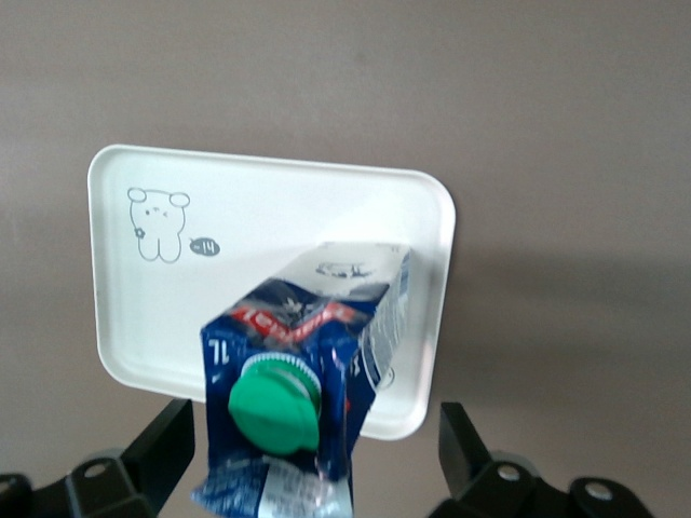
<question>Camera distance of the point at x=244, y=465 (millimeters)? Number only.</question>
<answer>151</answer>
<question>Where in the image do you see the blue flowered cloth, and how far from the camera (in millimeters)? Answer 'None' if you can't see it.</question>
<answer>None</answer>
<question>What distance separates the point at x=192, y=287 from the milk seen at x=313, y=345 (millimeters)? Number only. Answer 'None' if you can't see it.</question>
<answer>249</answer>
